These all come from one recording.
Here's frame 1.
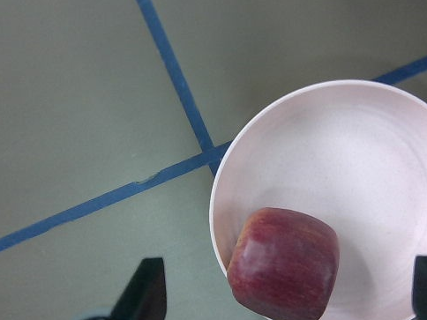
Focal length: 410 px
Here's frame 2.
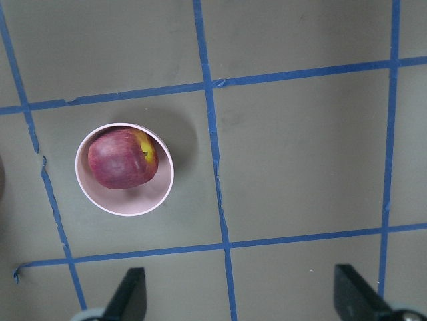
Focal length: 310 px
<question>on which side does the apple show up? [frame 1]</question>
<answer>Right.</answer>
